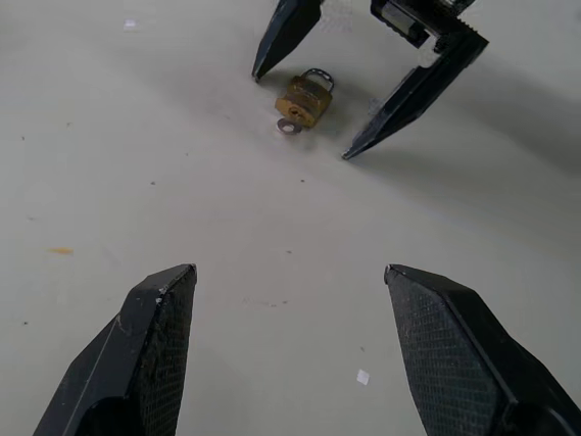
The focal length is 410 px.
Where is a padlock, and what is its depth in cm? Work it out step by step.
Location: (302, 100)
Opposite edges: (289, 83), (325, 109)
Apparent size = √((325 − 289)² + (109 − 83)²) = 44 px
True size ≈ 2.4 cm
Depth = focal length × true size / apparent size = 410 × 2.4 / 44 = 22.4 cm
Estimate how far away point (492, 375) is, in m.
0.062
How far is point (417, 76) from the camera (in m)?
0.190
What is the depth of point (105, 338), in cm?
6.9
